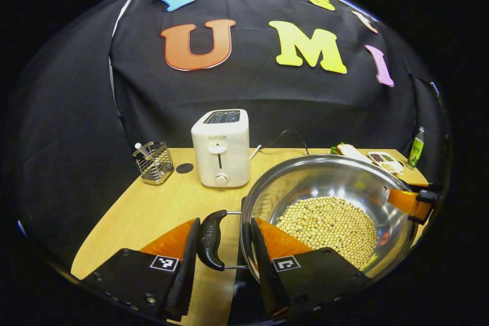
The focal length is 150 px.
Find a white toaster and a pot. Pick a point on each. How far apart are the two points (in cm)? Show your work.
White toaster: at (219, 132), depth ≈ 28.5 cm
Pot: at (317, 175), depth ≈ 22.6 cm
Difference across the image ≈ 18.9 cm
Depth difference = 28.5 - 22.6 = 5.9 cm
Total distance = √(difference across the image² + depth difference²) = √(18.9² + 5.9²) = 19.8 cm
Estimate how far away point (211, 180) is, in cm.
34.2
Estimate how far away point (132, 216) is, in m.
0.259
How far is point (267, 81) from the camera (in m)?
0.522
